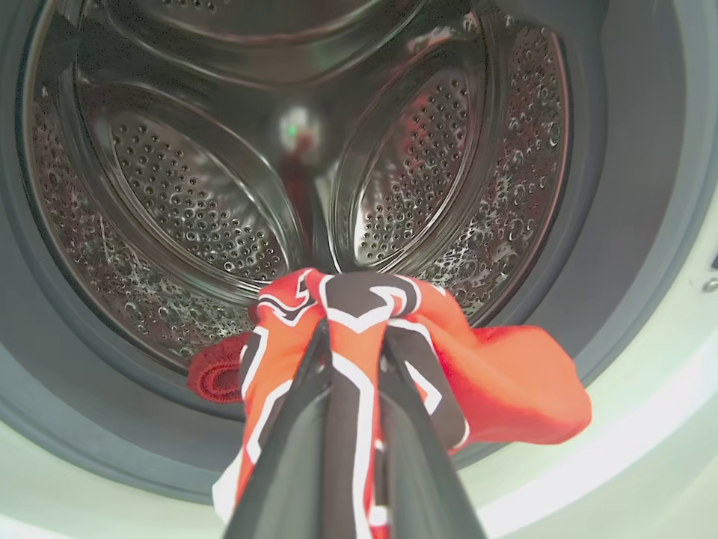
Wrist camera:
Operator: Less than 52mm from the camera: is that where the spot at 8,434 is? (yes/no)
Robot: No
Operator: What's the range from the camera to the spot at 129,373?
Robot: 198mm
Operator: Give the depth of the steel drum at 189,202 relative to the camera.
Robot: 436mm
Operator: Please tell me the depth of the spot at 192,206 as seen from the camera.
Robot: 437mm
